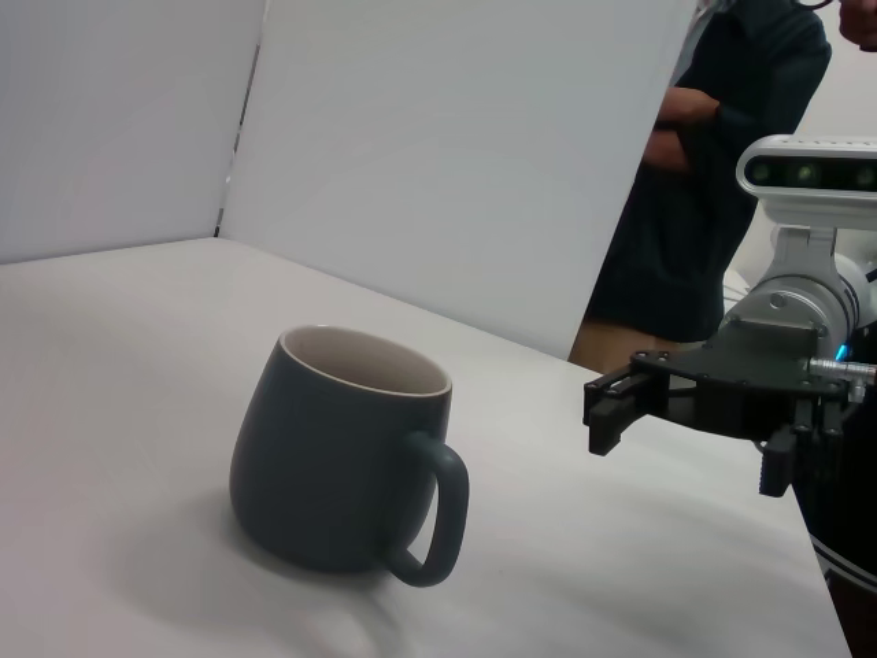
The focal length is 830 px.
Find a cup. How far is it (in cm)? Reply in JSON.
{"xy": [340, 447], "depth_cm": 34.2}
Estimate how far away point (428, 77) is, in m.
0.82
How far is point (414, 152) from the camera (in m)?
0.84
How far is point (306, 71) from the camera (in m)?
0.85
